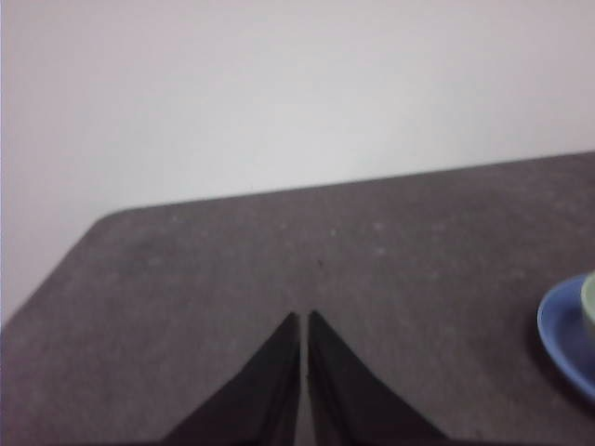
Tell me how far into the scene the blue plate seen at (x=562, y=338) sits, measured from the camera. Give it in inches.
13.8 inches

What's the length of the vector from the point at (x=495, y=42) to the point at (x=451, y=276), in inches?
17.3 inches

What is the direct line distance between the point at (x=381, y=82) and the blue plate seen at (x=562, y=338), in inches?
18.7 inches

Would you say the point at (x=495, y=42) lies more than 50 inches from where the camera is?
no

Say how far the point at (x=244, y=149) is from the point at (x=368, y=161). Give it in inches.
8.5 inches

